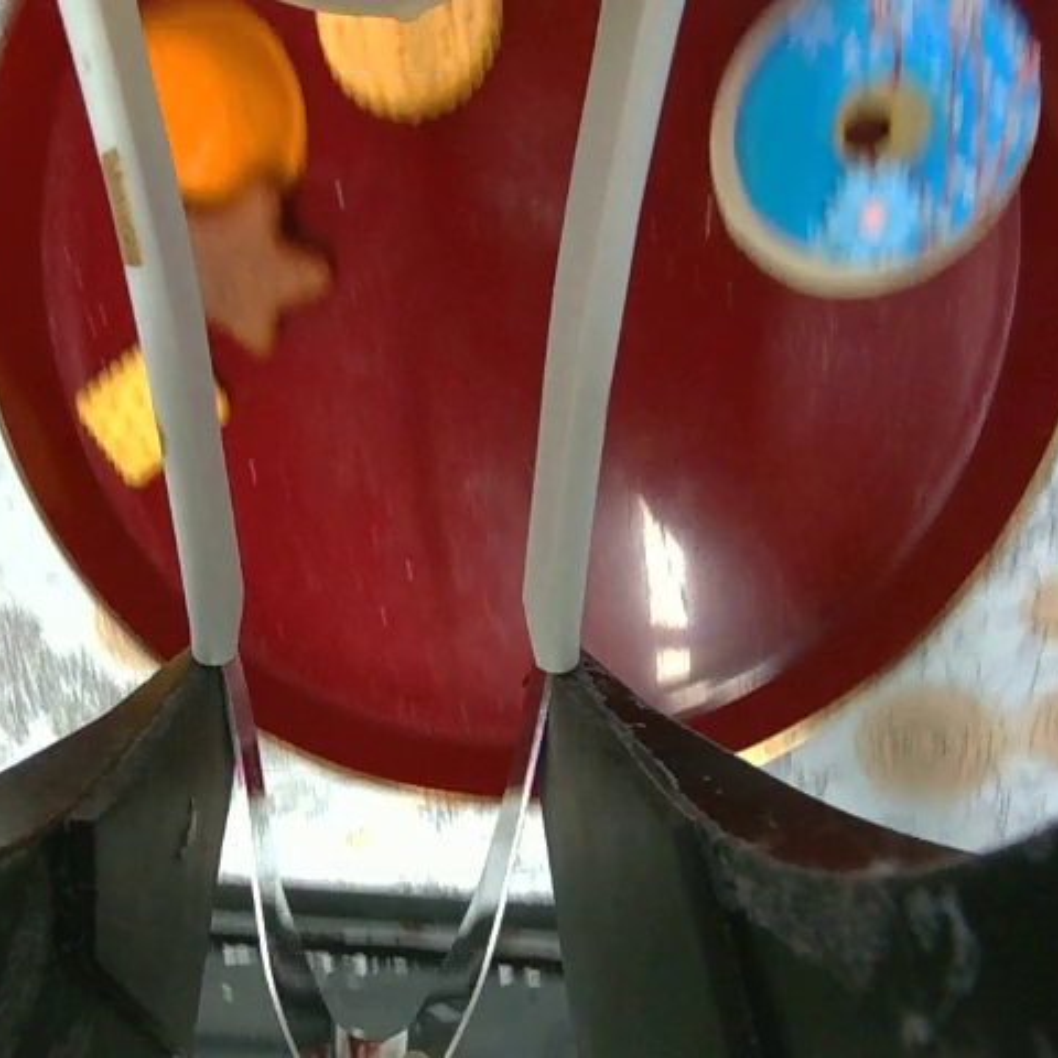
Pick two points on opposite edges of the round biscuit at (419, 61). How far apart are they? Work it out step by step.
Real size ≈ 4.3 cm
Edges: (332, 71), (494, 53)
Size in pixels = √((494 - 332)² + (71 - 53)²) = 163 px
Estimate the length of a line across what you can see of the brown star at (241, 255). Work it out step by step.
Real size ≈ 3.6 cm
Edges: (206, 208), (285, 314)
Size in pixels = √((285 - 206)² + (314 - 208)²) = 132 px
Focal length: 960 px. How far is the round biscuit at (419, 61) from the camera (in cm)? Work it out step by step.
Depth = focal length × real size / size in pixels = 960 × 4.3 / 163 = 25.3 cm
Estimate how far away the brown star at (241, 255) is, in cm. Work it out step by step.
Depth = focal length × real size / size in pixels = 960 × 3.6 / 132 = 26.2 cm
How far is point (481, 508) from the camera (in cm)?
29.5
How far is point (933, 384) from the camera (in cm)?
25.1
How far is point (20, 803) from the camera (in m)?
0.083
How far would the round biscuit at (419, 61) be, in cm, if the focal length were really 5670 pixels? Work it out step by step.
Depth = focal length × real size / size in pixels = 5670 × 4.3 / 163 = 149.6 cm
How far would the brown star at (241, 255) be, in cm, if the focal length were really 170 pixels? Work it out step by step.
Depth = focal length × real size / size in pixels = 170 × 3.6 / 132 = 4.6 cm
